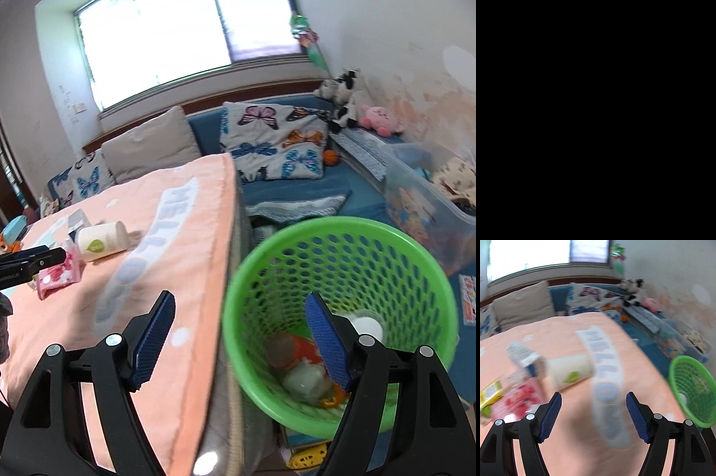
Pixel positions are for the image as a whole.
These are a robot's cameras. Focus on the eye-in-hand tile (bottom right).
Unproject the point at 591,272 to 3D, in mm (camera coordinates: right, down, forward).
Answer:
(-84, -1401, 1533)

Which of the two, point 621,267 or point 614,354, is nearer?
point 614,354

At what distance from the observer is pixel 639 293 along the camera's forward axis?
1061 mm

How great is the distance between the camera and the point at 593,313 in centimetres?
52.3

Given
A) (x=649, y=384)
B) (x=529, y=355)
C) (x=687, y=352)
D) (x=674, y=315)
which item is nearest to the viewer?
(x=529, y=355)

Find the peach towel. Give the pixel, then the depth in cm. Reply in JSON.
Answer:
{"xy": [565, 333], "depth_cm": 39.2}

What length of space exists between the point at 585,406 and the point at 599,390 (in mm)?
49

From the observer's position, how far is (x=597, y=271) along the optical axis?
5.101 feet

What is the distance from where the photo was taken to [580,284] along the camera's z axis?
0.987m

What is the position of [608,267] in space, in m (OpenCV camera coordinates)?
(0.193, -1.553, 1.553)

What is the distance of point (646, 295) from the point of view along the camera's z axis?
1.083 meters

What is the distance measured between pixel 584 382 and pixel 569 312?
97.1cm

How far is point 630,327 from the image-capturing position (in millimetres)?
1133

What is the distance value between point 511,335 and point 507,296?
78.2 centimetres

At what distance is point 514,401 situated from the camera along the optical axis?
161 millimetres

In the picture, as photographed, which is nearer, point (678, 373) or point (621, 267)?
point (678, 373)

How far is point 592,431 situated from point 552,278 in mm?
1868

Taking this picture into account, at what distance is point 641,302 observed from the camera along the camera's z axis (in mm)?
1081
